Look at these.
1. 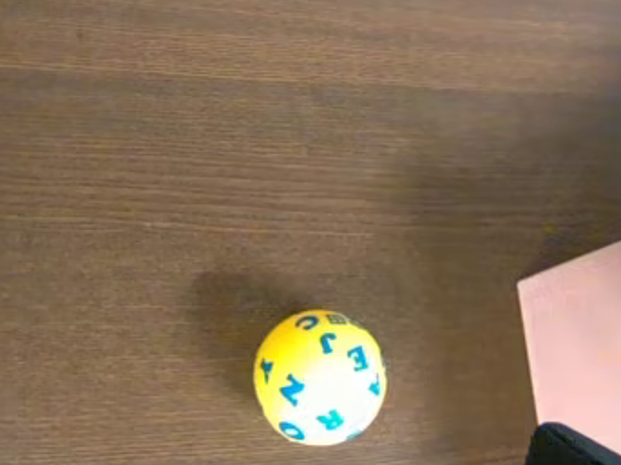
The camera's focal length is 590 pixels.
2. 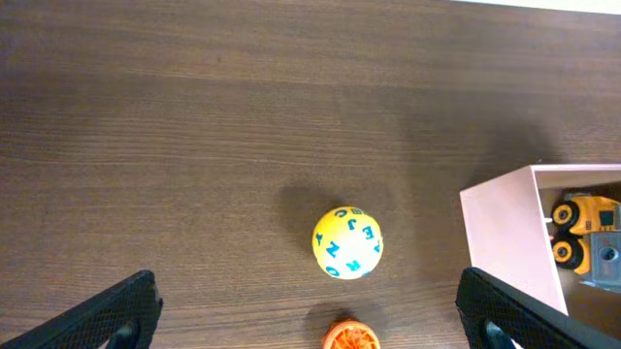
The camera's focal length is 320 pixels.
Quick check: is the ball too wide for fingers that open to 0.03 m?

yep

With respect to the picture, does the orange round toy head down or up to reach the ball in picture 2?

up

